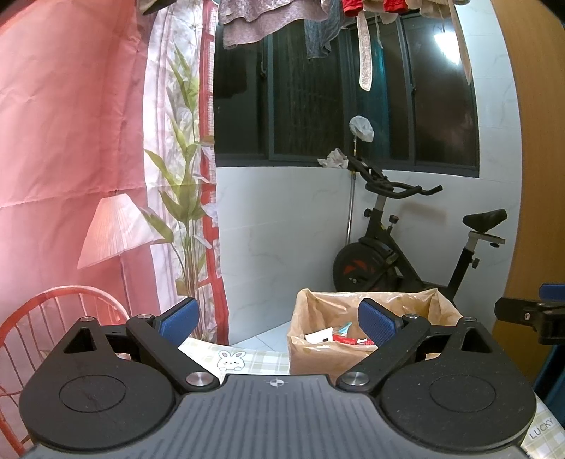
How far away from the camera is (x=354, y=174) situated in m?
1.796

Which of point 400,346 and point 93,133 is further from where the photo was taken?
point 93,133

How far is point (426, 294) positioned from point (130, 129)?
706mm

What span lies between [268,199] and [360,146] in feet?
2.891

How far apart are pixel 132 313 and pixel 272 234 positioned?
99.7 centimetres

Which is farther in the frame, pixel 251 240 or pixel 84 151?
pixel 251 240

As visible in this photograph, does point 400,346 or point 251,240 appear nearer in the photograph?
point 400,346

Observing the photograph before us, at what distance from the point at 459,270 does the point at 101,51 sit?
1511 mm

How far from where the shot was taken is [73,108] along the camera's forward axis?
0.306 meters

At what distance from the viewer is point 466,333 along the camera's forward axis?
2.90 inches

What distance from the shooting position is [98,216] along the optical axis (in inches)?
15.91

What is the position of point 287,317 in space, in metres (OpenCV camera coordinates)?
(0.062, 0.495, 1.616)

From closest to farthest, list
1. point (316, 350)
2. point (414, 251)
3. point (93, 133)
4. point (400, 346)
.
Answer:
point (400, 346) < point (316, 350) < point (93, 133) < point (414, 251)

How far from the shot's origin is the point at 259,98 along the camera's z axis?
4.706 ft

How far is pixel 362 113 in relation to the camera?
1.798 meters

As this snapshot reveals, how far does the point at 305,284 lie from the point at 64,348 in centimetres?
163.5

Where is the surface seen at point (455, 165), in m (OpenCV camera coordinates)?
(1.053, -0.438, 1.258)

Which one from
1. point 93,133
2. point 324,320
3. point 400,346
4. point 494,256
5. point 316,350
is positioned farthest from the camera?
point 494,256

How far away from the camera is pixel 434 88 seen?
1.266m

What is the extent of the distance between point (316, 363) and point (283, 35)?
192.9cm

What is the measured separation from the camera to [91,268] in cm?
38.8

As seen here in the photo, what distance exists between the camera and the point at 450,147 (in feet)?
4.162

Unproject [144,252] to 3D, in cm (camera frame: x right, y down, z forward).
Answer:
(-30.0, 3.0, 54.6)
